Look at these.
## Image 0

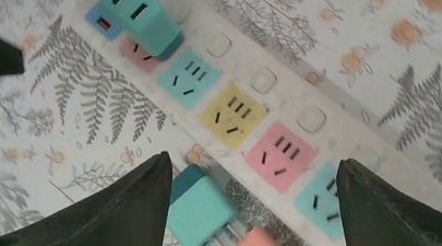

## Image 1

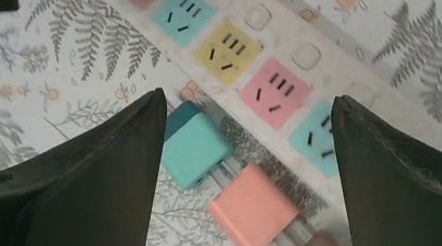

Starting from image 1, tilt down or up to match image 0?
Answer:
up
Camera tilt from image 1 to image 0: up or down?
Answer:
up
